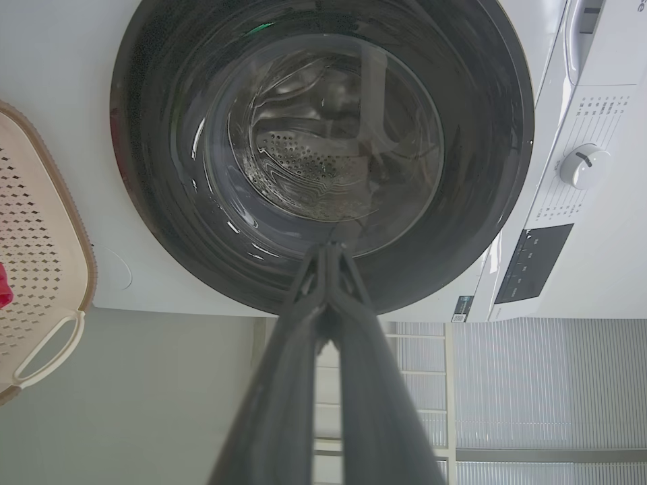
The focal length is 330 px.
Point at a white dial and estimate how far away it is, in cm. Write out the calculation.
Location: (586, 164)
Endpoints: (573, 187), (596, 146)
Span in pixels = sqrt((596 - 573)^2 + (187 - 146)^2) = 47 px
True span ≈ 5.6 cm
Depth = focal length * true span / span in pixels = 330 * 5.6 / 47 = 39.3 cm
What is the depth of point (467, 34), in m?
0.321
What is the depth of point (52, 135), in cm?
43.5
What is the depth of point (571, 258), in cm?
54.0
